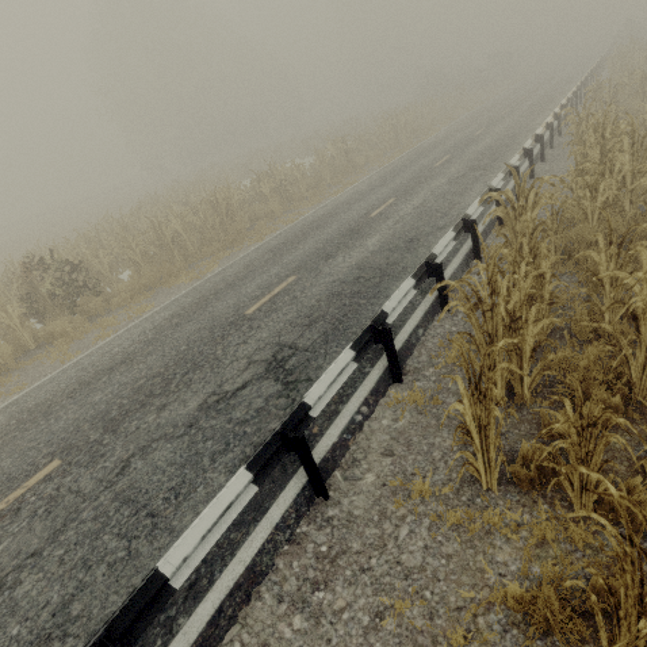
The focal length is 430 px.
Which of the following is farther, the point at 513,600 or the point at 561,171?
the point at 561,171

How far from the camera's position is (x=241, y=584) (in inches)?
150

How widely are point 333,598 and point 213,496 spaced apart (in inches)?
71.9

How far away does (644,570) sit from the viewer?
3001 millimetres

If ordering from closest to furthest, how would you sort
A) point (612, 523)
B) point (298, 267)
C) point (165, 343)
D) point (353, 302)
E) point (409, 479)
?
1. point (612, 523)
2. point (409, 479)
3. point (353, 302)
4. point (165, 343)
5. point (298, 267)

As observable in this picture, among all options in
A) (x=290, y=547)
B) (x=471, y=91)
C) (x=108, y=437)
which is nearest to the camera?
(x=290, y=547)

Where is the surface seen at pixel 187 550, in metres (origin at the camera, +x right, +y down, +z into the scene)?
(-1.05, 1.78, 3.40)

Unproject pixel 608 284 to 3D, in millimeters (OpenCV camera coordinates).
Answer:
(3611, -484, 5251)

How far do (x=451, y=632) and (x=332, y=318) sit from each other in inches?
210

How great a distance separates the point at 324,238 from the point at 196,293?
3754 millimetres

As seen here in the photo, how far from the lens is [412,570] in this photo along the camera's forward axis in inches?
140

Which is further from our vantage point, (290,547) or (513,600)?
(290,547)

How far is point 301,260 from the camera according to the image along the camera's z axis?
36.7ft

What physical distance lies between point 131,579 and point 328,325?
4.61 meters

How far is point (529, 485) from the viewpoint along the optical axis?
3822 millimetres

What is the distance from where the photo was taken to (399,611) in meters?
3.28

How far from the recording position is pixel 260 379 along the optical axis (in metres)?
6.61

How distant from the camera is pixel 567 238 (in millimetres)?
7495

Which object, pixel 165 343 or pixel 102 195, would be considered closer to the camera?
pixel 165 343
